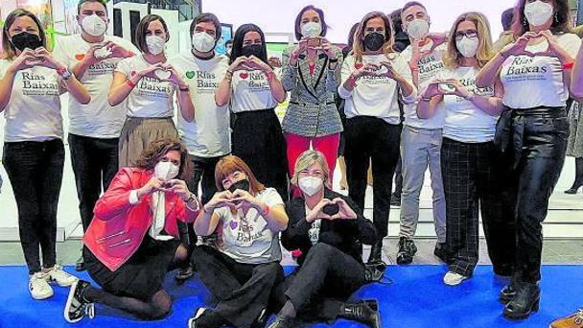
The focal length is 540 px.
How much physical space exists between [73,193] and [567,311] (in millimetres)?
4759

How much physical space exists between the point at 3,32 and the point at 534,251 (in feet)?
9.97

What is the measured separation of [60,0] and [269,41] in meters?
5.83

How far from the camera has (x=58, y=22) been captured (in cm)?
934

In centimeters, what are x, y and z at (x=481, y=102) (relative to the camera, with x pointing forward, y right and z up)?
(294, 105, 34)

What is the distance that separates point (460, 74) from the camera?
3.07 meters

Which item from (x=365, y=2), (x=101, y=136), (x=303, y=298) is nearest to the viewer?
(x=303, y=298)

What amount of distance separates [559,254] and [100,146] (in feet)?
10.5

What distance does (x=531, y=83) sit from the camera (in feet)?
8.62

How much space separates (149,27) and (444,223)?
226cm

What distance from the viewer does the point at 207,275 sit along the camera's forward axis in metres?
2.85

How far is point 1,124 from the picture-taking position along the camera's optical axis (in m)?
7.36

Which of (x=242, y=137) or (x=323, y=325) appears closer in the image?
(x=323, y=325)

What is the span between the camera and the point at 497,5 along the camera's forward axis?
4795 millimetres

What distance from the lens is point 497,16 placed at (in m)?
4.82

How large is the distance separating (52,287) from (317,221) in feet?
5.35

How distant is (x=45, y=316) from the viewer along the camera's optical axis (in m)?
2.92

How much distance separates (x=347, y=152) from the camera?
3.34 metres

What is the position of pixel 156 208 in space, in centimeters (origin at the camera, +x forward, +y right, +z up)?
(292, -71, -24)

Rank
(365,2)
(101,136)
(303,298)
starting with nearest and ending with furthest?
1. (303,298)
2. (101,136)
3. (365,2)

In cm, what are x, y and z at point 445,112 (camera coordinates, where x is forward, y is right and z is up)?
(319, 91, 30)

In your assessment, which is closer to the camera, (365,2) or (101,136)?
(101,136)

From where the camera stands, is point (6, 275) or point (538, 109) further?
point (6, 275)
